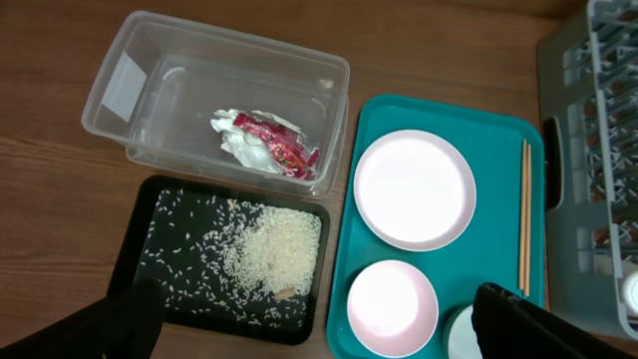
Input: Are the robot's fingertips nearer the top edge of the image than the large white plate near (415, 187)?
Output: No.
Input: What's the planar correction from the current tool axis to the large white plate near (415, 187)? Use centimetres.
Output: You'd move 15 centimetres to the right and 16 centimetres down.
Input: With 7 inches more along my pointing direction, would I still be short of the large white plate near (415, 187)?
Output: Yes
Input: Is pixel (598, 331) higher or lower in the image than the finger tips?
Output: In the image, pixel (598, 331) appears lower than the finger tips.
